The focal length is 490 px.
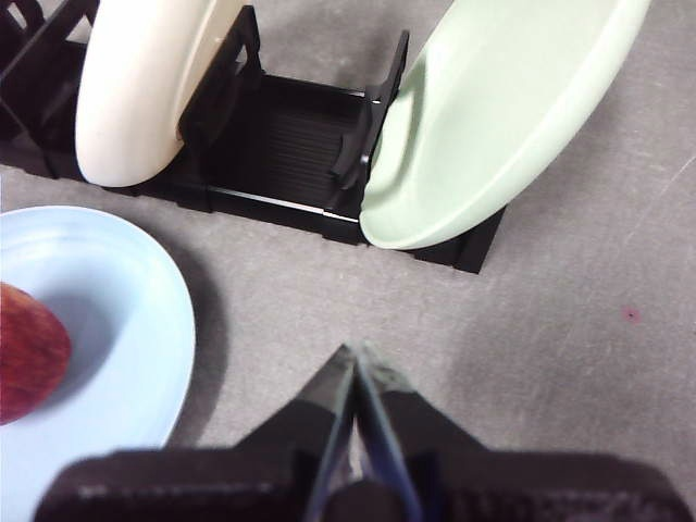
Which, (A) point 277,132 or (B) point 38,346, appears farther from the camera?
(A) point 277,132

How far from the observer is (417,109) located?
340 mm

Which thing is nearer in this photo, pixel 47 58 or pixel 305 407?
pixel 305 407

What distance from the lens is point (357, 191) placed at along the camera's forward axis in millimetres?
290

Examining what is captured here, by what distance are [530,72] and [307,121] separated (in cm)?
17.6

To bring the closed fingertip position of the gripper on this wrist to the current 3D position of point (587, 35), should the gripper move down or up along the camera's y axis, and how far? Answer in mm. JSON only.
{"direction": "up", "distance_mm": 102}

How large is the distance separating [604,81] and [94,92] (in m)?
0.189

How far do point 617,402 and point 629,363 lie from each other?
2.4cm

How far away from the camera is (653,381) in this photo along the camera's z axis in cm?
26.9

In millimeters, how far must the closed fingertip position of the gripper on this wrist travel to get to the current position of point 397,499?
60

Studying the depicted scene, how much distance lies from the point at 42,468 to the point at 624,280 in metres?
0.343

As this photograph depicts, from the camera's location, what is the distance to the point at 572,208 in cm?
32.3

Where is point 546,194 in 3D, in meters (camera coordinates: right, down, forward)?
(0.127, -0.044, 0.329)

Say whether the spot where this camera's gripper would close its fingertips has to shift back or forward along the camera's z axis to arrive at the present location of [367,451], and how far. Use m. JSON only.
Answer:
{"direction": "back", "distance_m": 0.028}

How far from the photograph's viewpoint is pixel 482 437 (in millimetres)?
259

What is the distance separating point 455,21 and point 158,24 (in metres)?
0.204

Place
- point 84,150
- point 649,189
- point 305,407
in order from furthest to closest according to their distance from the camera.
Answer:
point 649,189, point 84,150, point 305,407

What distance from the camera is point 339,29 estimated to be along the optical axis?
41.6 cm

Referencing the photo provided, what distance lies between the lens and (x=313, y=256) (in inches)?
12.35

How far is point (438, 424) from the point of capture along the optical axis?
88 millimetres

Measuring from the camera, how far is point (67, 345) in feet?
0.889

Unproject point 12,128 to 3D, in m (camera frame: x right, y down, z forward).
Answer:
(-0.229, -0.087, 0.326)

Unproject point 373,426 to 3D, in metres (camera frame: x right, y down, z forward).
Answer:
(0.003, 0.033, 0.097)

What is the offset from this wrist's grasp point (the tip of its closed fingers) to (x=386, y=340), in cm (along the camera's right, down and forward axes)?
(1.8, 2.2, 15.2)

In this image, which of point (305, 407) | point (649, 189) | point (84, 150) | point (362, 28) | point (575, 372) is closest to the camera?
point (305, 407)

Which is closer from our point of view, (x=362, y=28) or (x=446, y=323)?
(x=446, y=323)

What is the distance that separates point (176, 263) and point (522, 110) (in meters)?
0.223
